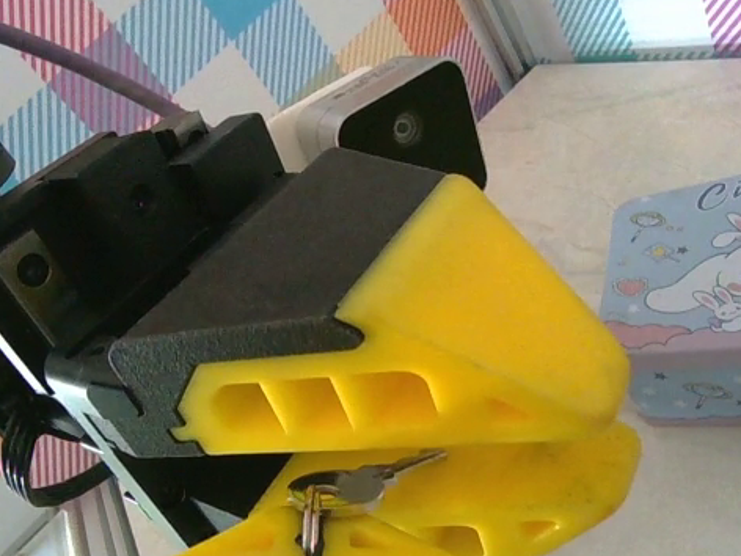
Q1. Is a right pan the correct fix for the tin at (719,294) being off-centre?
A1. yes

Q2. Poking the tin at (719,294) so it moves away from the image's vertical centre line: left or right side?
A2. left

